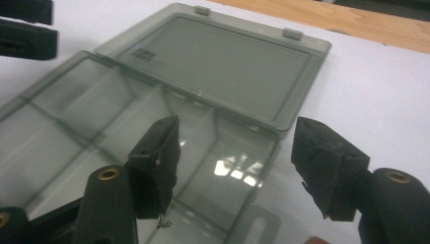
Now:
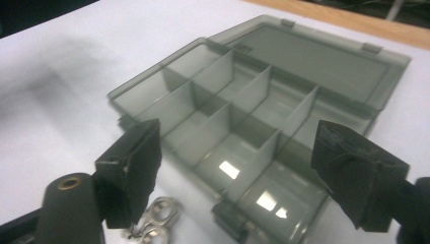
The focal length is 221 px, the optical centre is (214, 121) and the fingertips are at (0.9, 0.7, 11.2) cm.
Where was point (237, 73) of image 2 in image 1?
[137, 90]
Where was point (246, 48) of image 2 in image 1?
[148, 54]
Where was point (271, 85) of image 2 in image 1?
[170, 104]
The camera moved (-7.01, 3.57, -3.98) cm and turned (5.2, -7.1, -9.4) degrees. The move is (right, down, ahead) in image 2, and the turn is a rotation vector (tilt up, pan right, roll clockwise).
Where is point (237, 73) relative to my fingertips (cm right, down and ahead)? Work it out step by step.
Same point in image 1: (137, 90)
Lens distortion: small
Corrected for the turn = (137, 90) rotated by (-5.2, 7.1, 9.4) degrees = (171, 101)
Disparity in x = 171 - 237 = -66 px
Pixels from centre = 171 - 214 = -43 px
Depth = (focal length * move right - pixels from centre * move ahead) / disparity = (221 * (-7.01) - (-43) * (-3.98)) / (-66) = (-1549.21 - 171.14) / (-66) = -1720.35 / (-66) = 26.1 cm
Right of the camera = (x - centre x) * depth / focal length = (237 - 214) * 26.1 / 221 = 2.7 cm
Down from the camera = (y - centre y) * depth / focal length = (73 - 121) * 26.1 / 221 = -5.7 cm
Offset = (right, down, depth) - fingertips = (2.7, -5.7, 26.1) - (0.9, 0.7, 11.2) = (1.8, -6.4, 14.9) cm
Is that point where the fingertips would close? no
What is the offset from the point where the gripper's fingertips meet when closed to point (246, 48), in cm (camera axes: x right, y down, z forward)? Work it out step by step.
Same point in image 1: (148, 54)
Lens distortion: small
Corrected for the turn = (148, 54) rotated by (-5.2, 7.1, 9.4) degrees = (188, 70)
Disparity in x = 188 - 246 = -58 px
Pixels from centre = 188 - 214 = -26 px
Depth = (focal length * move right - pixels from centre * move ahead) / disparity = (221 * (-7.01) - (-26) * (-3.98)) / (-58) = (-1549.21 - 103.48) / (-58) = -1652.69 / (-58) = 28.5 cm
Right of the camera = (x - centre x) * depth / focal length = (246 - 214) * 28.5 / 221 = 4.1 cm
Down from the camera = (y - centre y) * depth / focal length = (48 - 121) * 28.5 / 221 = -9.4 cm
Offset = (right, down, depth) - fingertips = (4.1, -9.4, 28.5) - (0.9, 0.7, 11.2) = (3.2, -10.1, 17.3) cm
Is that point where the fingertips would close? no
